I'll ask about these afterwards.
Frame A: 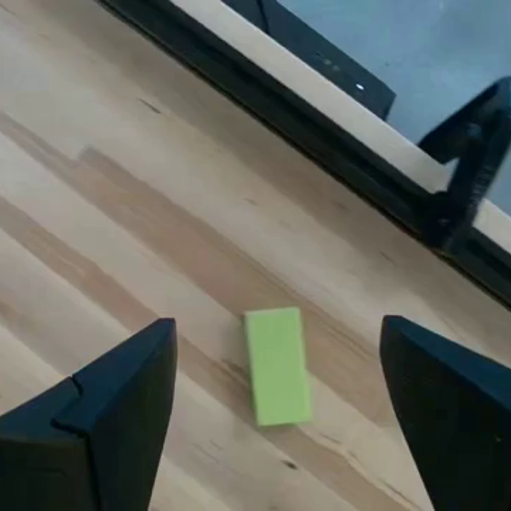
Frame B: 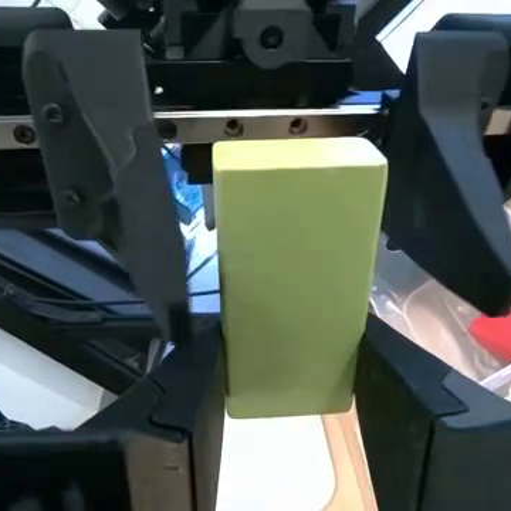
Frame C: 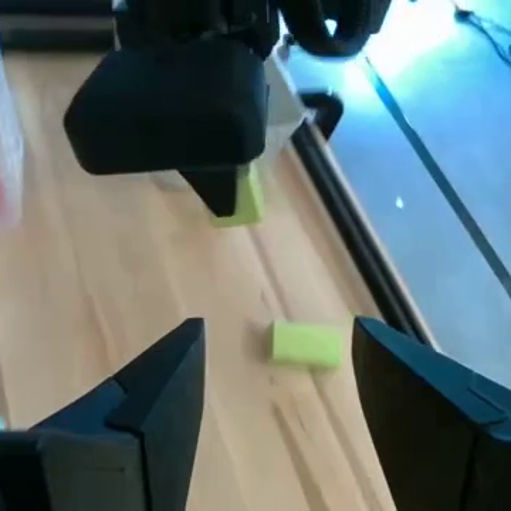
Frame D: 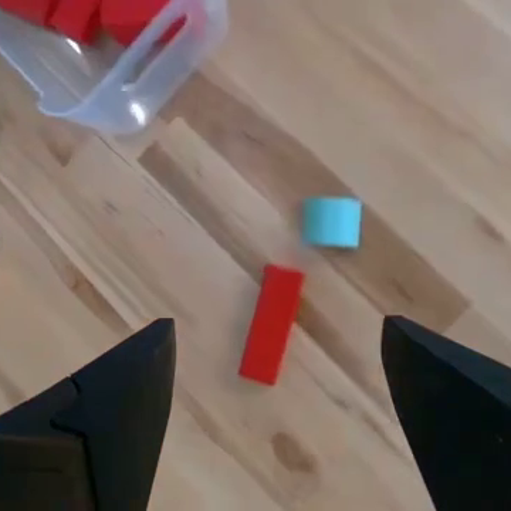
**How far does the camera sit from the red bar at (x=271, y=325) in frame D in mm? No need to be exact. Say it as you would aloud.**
Three hundred one millimetres

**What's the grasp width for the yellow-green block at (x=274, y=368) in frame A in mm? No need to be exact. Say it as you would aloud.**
Thirty-one millimetres

